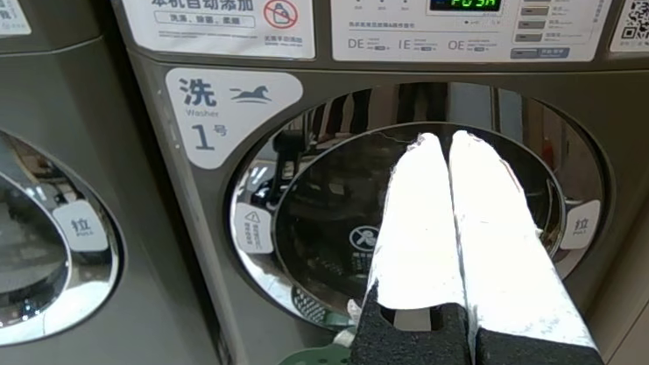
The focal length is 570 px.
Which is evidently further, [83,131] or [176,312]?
[176,312]

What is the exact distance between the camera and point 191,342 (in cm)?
111.1

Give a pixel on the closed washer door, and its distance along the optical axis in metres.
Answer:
(336, 198), 0.776 metres

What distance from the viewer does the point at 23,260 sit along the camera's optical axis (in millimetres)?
911

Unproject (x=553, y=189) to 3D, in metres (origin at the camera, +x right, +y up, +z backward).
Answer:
(0.312, -0.010, -0.752)

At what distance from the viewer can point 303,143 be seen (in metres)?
0.702

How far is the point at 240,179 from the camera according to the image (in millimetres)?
753

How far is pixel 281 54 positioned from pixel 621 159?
45.8 cm

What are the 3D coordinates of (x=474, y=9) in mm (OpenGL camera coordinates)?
(148, 171, -551)

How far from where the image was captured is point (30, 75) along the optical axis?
2.209ft

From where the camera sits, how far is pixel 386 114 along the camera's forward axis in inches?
26.15

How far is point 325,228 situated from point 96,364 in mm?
585

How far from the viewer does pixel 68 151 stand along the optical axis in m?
0.757

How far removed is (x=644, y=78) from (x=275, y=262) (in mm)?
555

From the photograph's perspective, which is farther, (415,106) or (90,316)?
(90,316)

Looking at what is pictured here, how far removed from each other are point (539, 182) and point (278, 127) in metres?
0.355

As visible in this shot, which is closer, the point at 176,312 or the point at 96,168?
the point at 96,168

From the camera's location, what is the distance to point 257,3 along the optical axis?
0.567m
